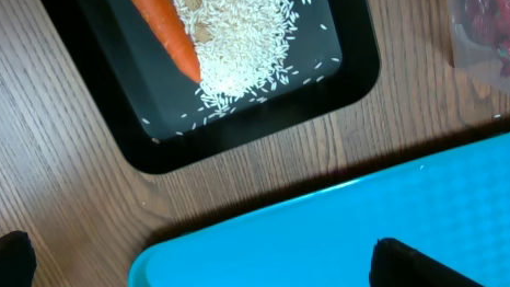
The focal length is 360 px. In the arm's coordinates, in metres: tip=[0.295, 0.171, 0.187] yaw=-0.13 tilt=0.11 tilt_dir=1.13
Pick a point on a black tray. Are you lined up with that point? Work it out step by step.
Black tray: pixel (135, 81)
Going straight down, the gripper lands at: (194, 84)
Gap right in the image ≈ -0.047 m
Gap up in the image ≈ 0.002 m
Image right, in the arm's axes = (cos(yaw), sin(yaw)) = (cos(-0.13), sin(-0.13)) = (0.992, -0.130)
Image up, in the arm's axes = (-sin(yaw), cos(yaw)) = (0.130, 0.992)
Move = gap right × image right + gap up × image up = -0.047 × (0.992, -0.130) + 0.002 × (0.130, 0.992) = (-0.046, 0.008) m
Target = tip + move = (0.295, 0.171) + (-0.046, 0.008) = (0.249, 0.179) m
Distance to move = √((-0.046)² + 0.008²) = 0.047 m
Lined up (within 0.02 m)? 0.047 ≥ 0.02, so no
